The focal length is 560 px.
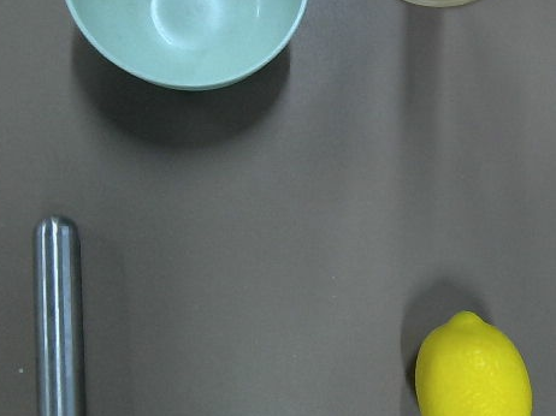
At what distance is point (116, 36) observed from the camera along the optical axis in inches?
13.04

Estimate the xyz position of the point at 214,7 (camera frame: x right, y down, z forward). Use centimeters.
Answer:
(-4.0, -12.9, 35.8)

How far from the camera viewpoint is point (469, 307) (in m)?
0.362

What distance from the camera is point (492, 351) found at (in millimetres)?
305

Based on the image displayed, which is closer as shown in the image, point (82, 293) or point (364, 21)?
point (82, 293)

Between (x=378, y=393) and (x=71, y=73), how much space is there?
278mm

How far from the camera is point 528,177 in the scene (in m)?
0.372

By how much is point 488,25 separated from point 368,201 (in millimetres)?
151

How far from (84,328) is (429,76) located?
273 mm

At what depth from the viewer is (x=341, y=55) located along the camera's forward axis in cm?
36.8

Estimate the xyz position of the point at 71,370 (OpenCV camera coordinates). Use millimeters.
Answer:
(-116, 92, 322)

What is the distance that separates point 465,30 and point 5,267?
333mm

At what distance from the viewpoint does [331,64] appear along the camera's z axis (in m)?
0.367

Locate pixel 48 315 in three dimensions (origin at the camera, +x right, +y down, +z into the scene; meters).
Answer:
(-0.128, 0.060, 0.321)

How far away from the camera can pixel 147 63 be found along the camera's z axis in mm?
333

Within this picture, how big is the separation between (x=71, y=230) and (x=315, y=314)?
155mm

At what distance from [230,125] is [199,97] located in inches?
1.04

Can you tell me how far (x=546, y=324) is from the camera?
365mm

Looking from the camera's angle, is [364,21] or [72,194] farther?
[364,21]

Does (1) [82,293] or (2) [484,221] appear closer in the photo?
(1) [82,293]

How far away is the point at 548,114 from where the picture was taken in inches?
14.83
